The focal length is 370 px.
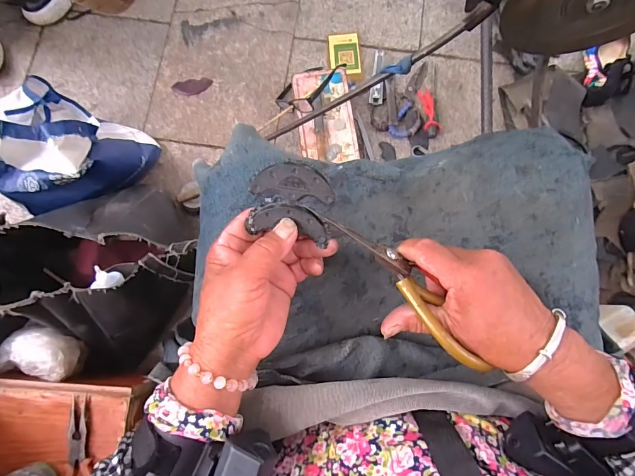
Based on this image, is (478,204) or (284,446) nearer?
(284,446)

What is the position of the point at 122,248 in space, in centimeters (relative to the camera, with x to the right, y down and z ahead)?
(-34.1, 1.8, 64.7)

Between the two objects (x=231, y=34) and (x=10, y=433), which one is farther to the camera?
(x=231, y=34)

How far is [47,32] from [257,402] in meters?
0.931

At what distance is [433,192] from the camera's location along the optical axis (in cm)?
34.7

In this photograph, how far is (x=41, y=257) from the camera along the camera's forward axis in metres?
0.655

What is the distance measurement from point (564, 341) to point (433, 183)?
0.165m

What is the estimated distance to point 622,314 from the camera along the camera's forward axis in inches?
21.83

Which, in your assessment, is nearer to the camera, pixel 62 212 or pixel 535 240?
pixel 535 240

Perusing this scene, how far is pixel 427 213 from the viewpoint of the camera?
35.1 centimetres

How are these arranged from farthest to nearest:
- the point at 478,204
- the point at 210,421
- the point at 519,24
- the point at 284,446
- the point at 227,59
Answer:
1. the point at 227,59
2. the point at 519,24
3. the point at 478,204
4. the point at 284,446
5. the point at 210,421

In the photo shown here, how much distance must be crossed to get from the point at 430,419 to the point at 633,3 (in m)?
0.433

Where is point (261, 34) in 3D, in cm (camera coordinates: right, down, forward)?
(-12.4, -45.2, 82.3)

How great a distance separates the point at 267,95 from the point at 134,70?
0.957 ft

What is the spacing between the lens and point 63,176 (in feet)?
1.813

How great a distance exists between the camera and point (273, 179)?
10.40 inches

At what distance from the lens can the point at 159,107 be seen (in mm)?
790

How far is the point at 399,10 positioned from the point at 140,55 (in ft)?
1.905

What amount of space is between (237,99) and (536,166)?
2.109 ft

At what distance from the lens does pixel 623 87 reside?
73.1 centimetres

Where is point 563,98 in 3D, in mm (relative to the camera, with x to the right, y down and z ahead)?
(482, -274, 726)

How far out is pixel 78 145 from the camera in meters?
0.569

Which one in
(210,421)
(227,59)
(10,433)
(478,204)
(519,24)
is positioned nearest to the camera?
(210,421)
